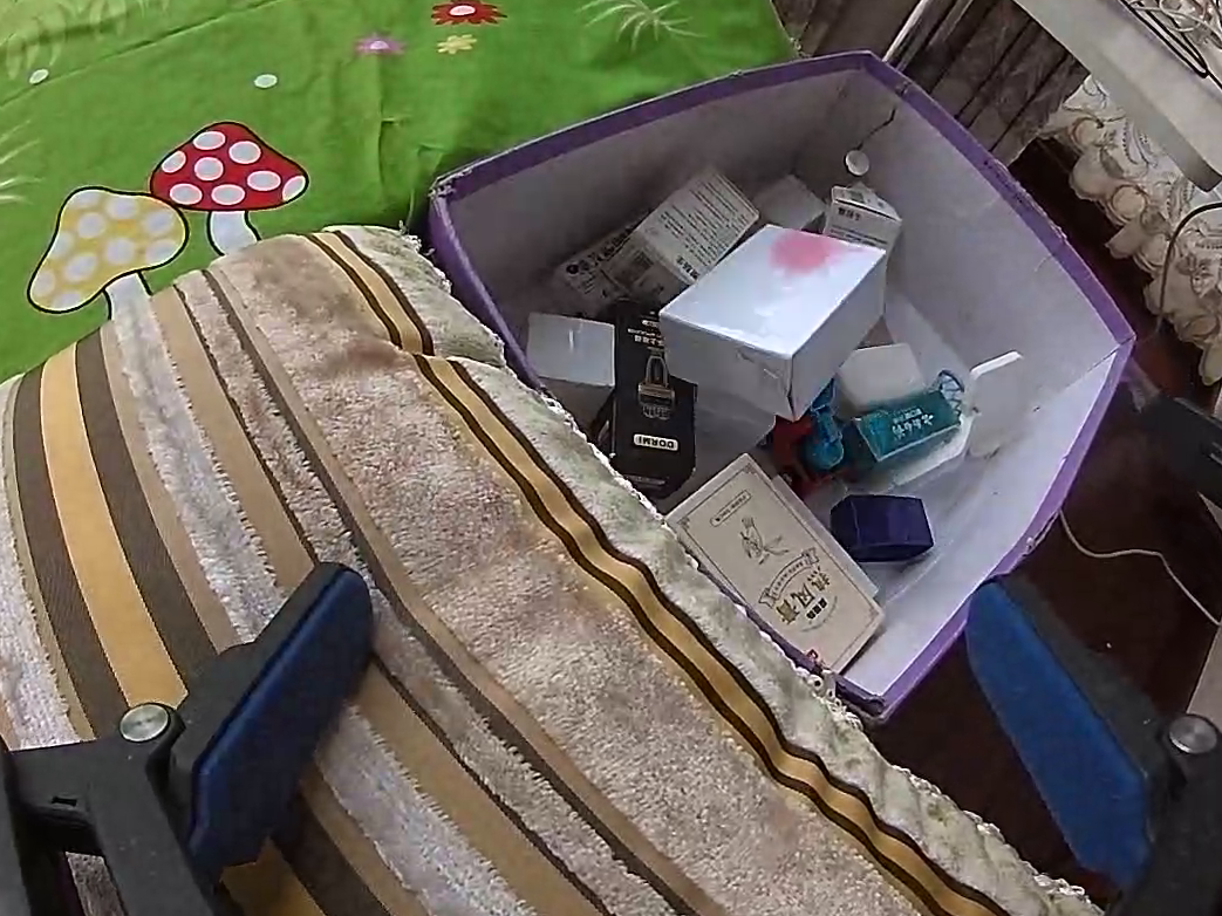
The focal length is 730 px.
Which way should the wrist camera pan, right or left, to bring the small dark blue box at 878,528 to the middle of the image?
right
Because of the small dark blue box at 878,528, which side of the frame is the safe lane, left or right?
left
